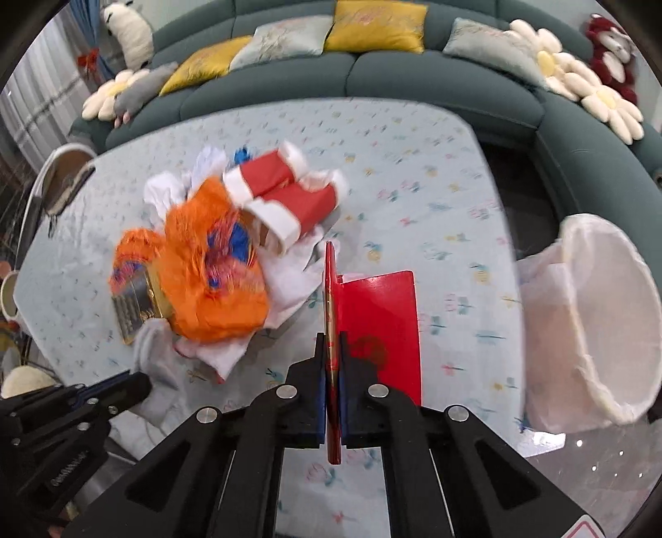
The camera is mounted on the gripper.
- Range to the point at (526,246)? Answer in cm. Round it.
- 68 cm
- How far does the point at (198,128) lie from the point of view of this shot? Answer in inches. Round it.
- 16 in
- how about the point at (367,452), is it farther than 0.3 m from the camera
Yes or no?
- No
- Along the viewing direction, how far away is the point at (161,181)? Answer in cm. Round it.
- 27 cm
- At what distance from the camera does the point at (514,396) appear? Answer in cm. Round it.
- 14 cm
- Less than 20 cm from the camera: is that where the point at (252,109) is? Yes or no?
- No
